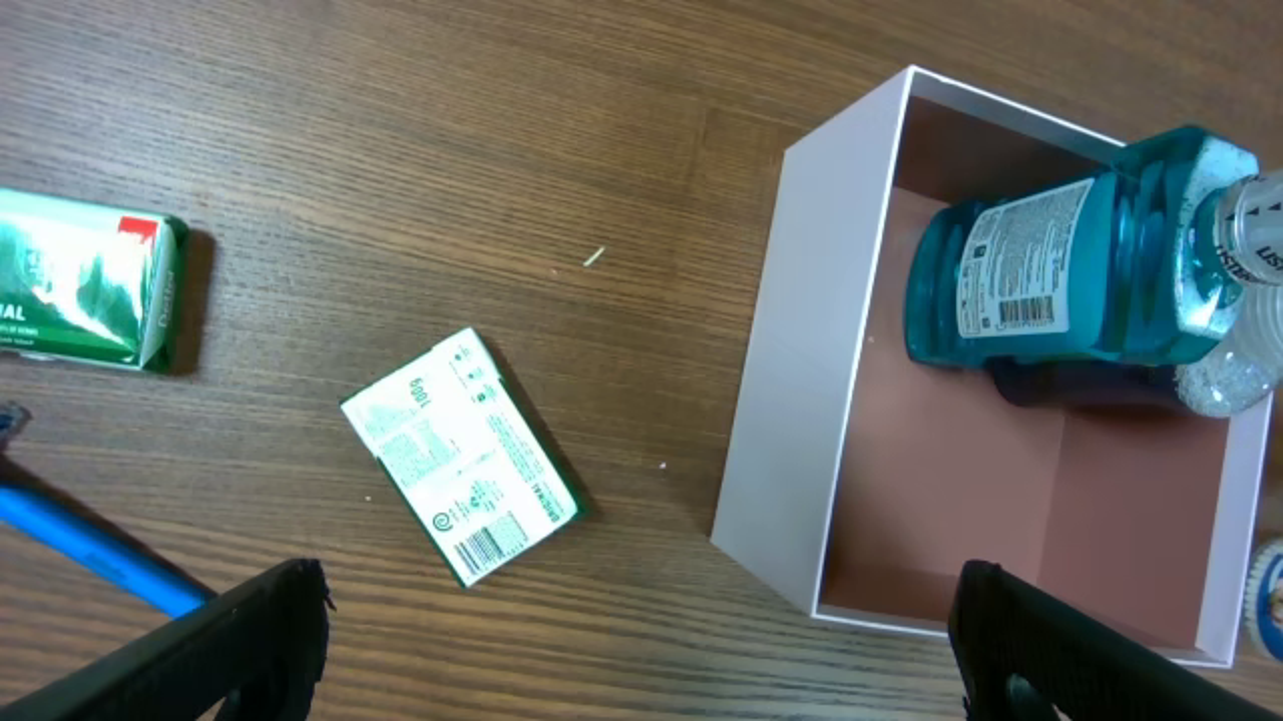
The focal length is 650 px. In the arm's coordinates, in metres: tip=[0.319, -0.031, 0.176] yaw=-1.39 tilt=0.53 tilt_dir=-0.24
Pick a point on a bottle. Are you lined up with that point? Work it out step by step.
Bottle: at (1097, 269)
Where the gripper would land: (542, 458)
Offset right in the picture ≈ 0.182 m
Offset up in the picture ≈ 0.070 m
Picture right, in the arm's axes = (cos(yaw), sin(yaw)) = (cos(-1.39), sin(-1.39)) = (0.180, -0.984)
Picture up, in the arm's axes = (-sin(yaw), cos(yaw)) = (0.984, 0.180)
Move = offset right * picture right + offset up * picture up = 0.182 * (0.180, -0.984) + 0.070 * (0.984, 0.180) = (0.102, -0.166) m
Target = tip + move = (0.319, -0.031) + (0.102, -0.166) = (0.421, -0.197) m
Distance to move = sqrt(0.102^2 + (-0.166)^2) = 0.195 m
Lined up (within 0.02 m)? 0.195 >= 0.02, so no
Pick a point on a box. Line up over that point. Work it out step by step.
Box: at (903, 477)
Where the gripper would land: (542, 458)
Offset right in the picture ≈ 0.181 m
Offset up in the picture ≈ -0.017 m
Picture right, in the arm's axes = (cos(yaw), sin(yaw)) = (cos(-1.39), sin(-1.39)) = (0.180, -0.984)
Picture up, in the arm's axes = (-sin(yaw), cos(yaw)) = (0.984, 0.180)
Move = offset right * picture right + offset up * picture up = 0.181 * (0.180, -0.984) + (-0.017) * (0.984, 0.180) = (0.016, -0.181) m
Target = tip + move = (0.319, -0.031) + (0.016, -0.181) = (0.335, -0.212) m
Distance to move = sqrt(0.016^2 + (-0.181)^2) = 0.182 m
Lined up before the move (within 0.02 m)? 0.182 >= 0.02, so no
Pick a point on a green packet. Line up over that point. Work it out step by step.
Green packet: at (91, 257)
Where the gripper would land: (542, 458)
Offset right in the picture ≈ -0.153 m
Offset up in the picture ≈ 0.072 m
Picture right, in the arm's axes = (cos(yaw), sin(yaw)) = (cos(-1.39), sin(-1.39)) = (0.180, -0.984)
Picture up, in the arm's axes = (-sin(yaw), cos(yaw)) = (0.984, 0.180)
Move = offset right * picture right + offset up * picture up = -0.153 * (0.180, -0.984) + 0.072 * (0.984, 0.180) = (0.043, 0.164) m
Target = tip + move = (0.319, -0.031) + (0.043, 0.164) = (0.362, 0.133) m
Distance to move = sqrt(0.043^2 + 0.164^2) = 0.170 m
Lined up before the move (within 0.02 m)? 0.170 >= 0.02, so no
